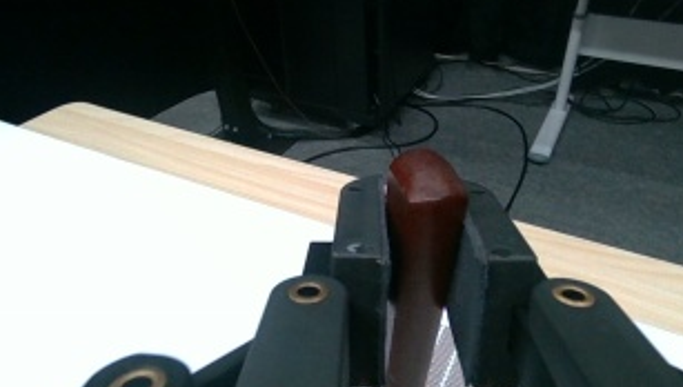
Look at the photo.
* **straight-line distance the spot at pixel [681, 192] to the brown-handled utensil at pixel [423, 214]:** 1.76 meters
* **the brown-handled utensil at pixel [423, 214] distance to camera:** 0.08 meters
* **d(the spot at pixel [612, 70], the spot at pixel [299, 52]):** 1.37 meters
